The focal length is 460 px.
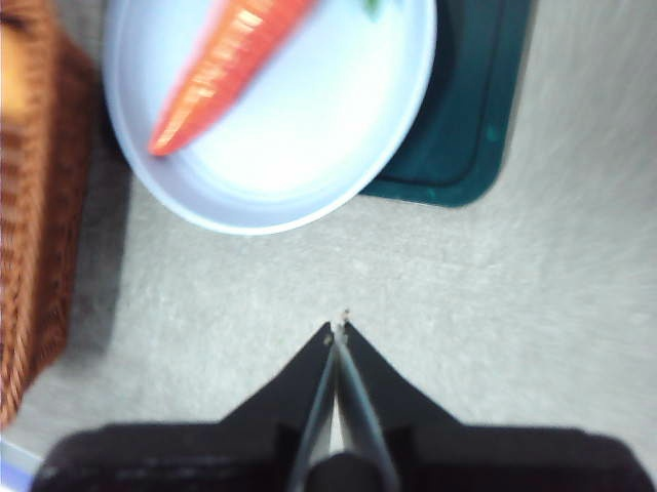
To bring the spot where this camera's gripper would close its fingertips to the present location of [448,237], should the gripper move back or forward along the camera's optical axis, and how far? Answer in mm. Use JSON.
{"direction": "forward", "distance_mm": 129}

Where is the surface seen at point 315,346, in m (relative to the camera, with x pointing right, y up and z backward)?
(-0.005, -0.025, -0.111)

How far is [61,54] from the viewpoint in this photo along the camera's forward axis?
0.279 m

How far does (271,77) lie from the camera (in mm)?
273

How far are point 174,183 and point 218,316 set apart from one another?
91 mm

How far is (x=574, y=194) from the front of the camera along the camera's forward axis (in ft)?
0.754

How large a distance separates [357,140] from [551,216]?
10.8cm

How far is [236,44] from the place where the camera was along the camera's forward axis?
0.819 ft

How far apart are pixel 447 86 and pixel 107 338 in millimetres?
291

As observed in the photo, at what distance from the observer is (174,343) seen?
12.67 inches

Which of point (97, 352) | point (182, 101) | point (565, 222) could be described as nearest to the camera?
point (565, 222)

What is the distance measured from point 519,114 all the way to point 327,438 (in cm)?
19.3

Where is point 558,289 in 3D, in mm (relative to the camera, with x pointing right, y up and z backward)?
(112, -23, -235)

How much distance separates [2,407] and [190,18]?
10.41 inches

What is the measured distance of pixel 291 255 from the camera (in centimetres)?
28.6

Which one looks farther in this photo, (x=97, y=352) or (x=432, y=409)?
(x=97, y=352)

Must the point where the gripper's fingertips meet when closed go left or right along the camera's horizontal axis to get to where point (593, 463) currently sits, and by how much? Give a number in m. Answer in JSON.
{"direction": "right", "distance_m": 0.028}

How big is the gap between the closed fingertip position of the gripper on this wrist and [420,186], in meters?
0.147

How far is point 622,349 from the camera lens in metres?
0.227

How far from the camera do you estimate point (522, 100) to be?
0.235 meters

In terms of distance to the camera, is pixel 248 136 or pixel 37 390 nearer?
pixel 248 136

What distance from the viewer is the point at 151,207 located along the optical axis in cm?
32.3

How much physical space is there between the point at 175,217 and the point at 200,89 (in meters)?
0.094

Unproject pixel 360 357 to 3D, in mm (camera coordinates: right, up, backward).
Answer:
(5, -26, -105)

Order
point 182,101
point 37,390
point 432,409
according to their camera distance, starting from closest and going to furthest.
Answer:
point 432,409
point 182,101
point 37,390

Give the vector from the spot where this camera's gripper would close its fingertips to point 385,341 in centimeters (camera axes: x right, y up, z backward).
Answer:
(2.7, -2.7, -14.6)
